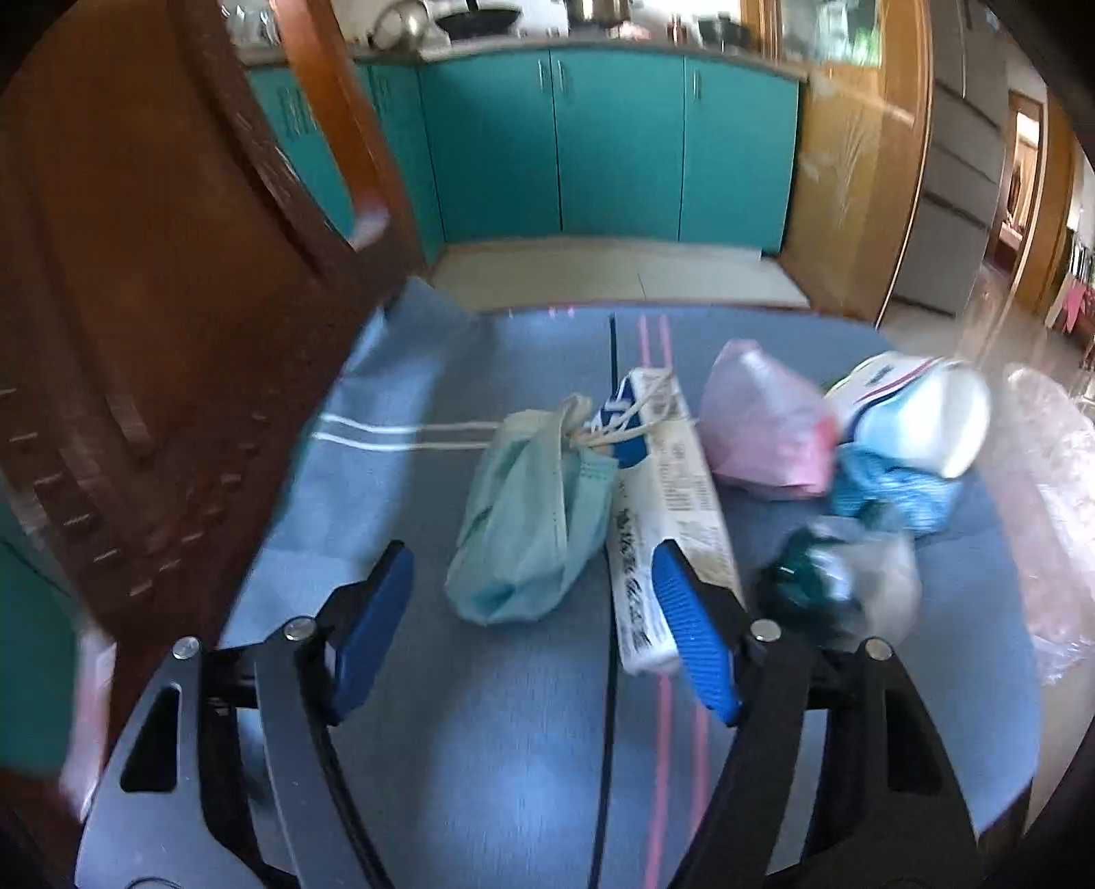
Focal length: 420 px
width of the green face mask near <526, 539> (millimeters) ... 50
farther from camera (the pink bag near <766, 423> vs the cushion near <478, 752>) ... pink bag
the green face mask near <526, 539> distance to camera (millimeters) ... 131
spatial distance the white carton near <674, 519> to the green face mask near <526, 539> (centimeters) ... 5.2
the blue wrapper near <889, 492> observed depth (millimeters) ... 137
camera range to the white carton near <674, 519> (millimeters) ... 138
